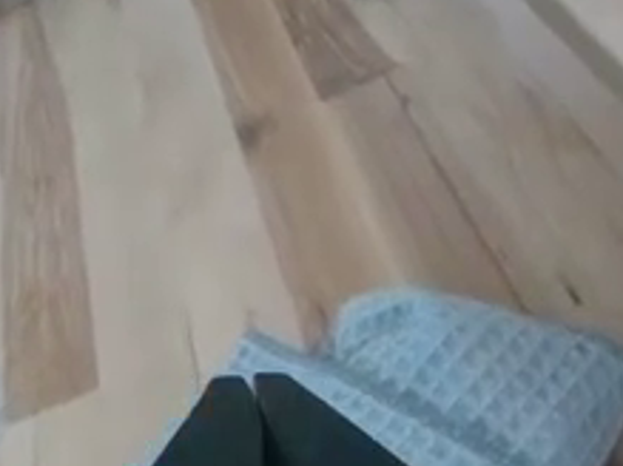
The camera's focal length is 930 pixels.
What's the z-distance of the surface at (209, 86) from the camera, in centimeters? Looks like 49.8 cm.
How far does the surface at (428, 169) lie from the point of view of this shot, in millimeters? 405 mm or so.
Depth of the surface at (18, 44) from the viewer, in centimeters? Estimated at 60.7 cm.
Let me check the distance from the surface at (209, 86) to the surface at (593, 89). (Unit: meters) ~0.194 m
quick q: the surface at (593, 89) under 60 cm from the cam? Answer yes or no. Yes
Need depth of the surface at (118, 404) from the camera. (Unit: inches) The depth is 14.5 in.
